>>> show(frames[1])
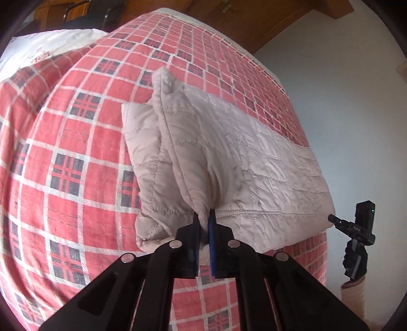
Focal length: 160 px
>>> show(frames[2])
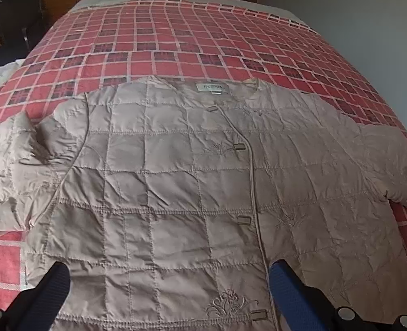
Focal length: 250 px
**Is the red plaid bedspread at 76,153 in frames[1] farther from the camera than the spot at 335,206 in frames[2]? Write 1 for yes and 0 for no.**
0

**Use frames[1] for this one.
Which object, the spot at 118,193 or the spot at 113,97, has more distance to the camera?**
The spot at 113,97.

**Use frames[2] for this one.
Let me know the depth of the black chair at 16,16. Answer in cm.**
Approximately 124.6 cm.

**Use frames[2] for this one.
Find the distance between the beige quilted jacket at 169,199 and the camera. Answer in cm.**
Approximately 25.7 cm.

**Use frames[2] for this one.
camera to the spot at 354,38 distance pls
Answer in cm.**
Approximately 110.5 cm.

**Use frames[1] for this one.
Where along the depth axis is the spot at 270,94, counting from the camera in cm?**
Approximately 59.1 cm.

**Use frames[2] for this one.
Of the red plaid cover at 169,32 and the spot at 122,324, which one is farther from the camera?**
The red plaid cover at 169,32.

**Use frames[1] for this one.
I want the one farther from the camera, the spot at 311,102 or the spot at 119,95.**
The spot at 311,102.

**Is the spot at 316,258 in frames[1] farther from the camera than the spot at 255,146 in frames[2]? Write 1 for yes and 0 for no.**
1

